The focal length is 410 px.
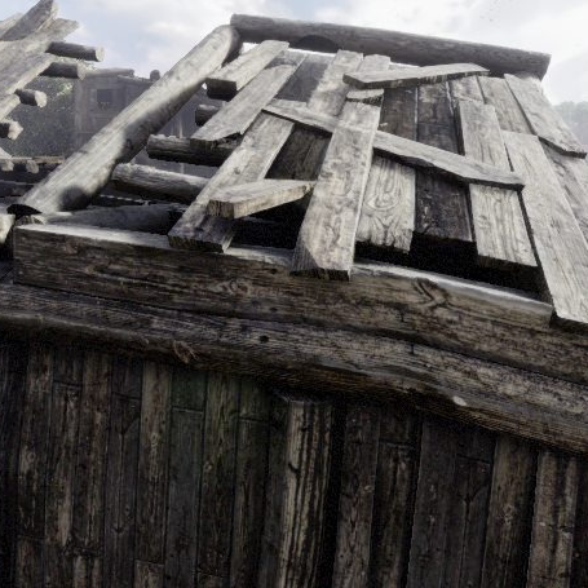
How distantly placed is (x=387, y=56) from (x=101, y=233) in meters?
5.49

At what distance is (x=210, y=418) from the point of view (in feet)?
9.75

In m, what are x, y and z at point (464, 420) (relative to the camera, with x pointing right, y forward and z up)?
(1.04, 2.63, -0.75)

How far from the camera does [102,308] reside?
2.89 metres

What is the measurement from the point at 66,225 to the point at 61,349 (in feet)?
3.05

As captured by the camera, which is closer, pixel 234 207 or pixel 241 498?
pixel 234 207

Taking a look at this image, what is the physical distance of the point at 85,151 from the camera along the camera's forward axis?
386 cm

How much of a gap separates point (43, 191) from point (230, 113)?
185cm

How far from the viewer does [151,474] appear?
3.13 metres

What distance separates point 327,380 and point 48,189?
286cm

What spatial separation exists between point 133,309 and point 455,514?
8.23ft

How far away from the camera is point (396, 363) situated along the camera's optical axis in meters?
2.62

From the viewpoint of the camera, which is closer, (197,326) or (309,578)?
(197,326)

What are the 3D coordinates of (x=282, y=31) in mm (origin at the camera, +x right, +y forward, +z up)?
(-192, 6417, 4376)

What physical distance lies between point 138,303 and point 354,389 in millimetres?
1550

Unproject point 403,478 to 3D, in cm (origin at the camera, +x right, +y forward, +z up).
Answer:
(72, 286, -119)

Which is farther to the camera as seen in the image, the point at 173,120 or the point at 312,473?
the point at 173,120

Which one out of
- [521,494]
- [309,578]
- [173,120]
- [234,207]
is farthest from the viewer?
[173,120]

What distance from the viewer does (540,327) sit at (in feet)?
8.11

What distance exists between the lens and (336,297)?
265 cm

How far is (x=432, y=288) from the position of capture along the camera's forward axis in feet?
8.38

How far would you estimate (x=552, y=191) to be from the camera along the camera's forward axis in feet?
10.8

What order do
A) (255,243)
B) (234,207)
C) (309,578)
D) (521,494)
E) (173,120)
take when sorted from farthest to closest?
(173,120)
(255,243)
(309,578)
(521,494)
(234,207)
